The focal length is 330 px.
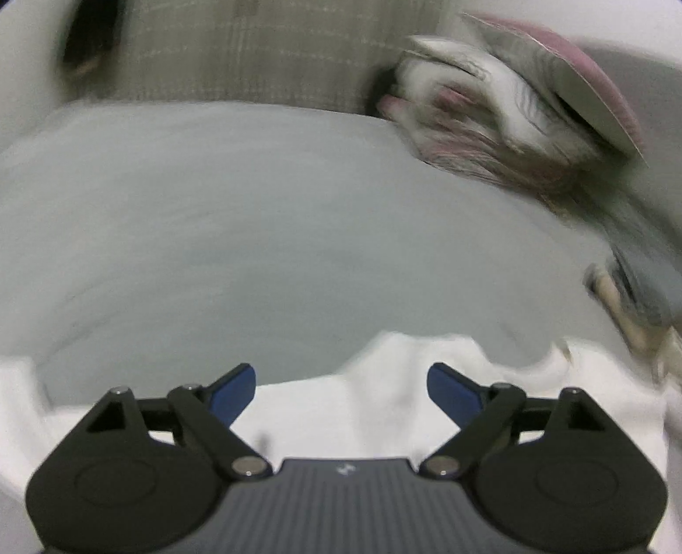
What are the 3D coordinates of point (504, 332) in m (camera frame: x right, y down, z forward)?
(0.165, 0.055, 0.298)

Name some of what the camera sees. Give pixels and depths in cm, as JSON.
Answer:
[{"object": "white T-shirt", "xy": [374, 410], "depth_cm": 20.4}, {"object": "patterned curtain", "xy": [271, 47], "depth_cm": 173.1}]

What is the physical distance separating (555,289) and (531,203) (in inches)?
16.18

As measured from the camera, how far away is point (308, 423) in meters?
0.18

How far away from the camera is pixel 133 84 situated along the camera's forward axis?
166.7cm

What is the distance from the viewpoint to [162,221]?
36.1 centimetres

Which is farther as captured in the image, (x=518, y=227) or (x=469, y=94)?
(x=469, y=94)

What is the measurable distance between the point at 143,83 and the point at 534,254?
2.48m

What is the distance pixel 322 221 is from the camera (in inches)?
16.46

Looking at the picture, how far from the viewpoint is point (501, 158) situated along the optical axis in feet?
2.51

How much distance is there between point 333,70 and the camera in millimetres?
1885

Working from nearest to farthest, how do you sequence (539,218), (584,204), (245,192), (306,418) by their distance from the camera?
(306,418), (245,192), (539,218), (584,204)

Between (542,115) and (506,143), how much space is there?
13.3 centimetres

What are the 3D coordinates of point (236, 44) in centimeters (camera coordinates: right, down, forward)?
(-69.1, -154.5, 167.6)

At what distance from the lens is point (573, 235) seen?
1.996 feet

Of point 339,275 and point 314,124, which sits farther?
point 314,124

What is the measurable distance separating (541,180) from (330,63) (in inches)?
66.94

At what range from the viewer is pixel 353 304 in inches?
11.77
